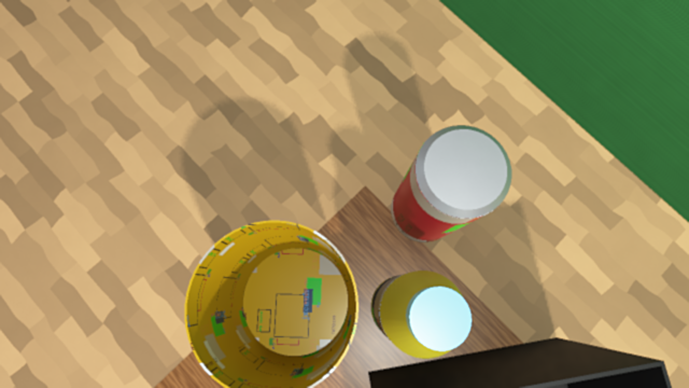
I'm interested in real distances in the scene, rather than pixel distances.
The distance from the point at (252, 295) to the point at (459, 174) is 198 mm.
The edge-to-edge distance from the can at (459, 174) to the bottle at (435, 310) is 28 mm.
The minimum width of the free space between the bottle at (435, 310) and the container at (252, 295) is 15 mm.
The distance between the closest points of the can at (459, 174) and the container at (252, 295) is 54 mm.
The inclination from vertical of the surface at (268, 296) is 90°.
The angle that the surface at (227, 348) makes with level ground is 89°.
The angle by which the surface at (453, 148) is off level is 0°.
